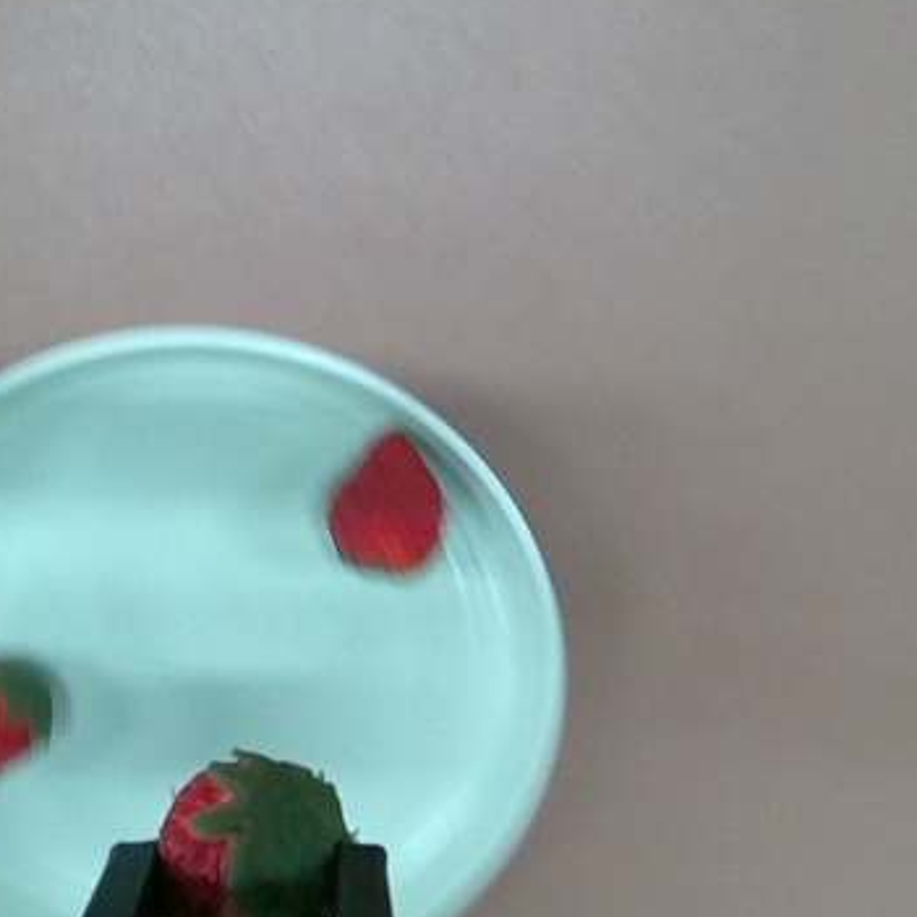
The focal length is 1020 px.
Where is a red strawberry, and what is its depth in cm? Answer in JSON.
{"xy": [252, 834], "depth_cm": 14.7}
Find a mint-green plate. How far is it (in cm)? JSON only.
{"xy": [105, 515], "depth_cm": 27.7}
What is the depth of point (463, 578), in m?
0.282
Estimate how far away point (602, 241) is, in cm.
26.7
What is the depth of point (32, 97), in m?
0.251
